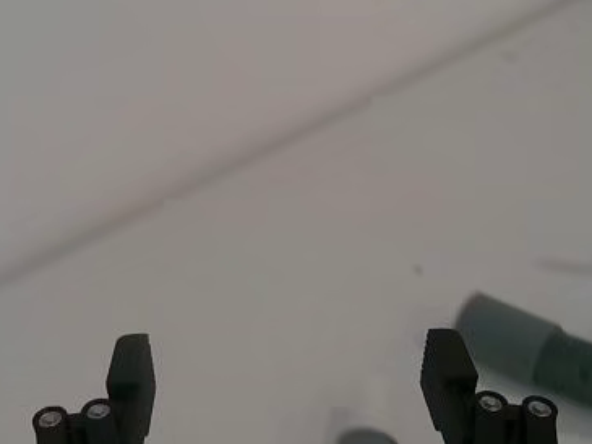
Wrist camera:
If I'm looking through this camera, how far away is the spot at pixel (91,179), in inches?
16.9 in
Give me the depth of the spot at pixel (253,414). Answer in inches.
11.2 in
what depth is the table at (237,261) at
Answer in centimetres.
37.6 cm
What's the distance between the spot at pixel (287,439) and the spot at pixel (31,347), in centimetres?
14.3 cm
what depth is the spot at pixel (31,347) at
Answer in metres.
0.318 m
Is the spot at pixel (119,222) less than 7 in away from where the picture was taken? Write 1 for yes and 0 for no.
0
